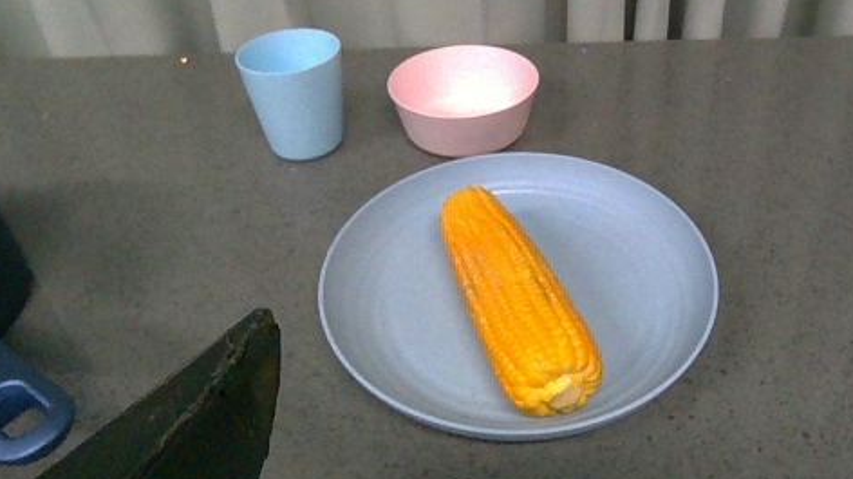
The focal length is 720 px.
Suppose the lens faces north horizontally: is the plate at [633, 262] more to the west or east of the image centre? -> east
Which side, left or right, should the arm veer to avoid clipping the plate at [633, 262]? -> left
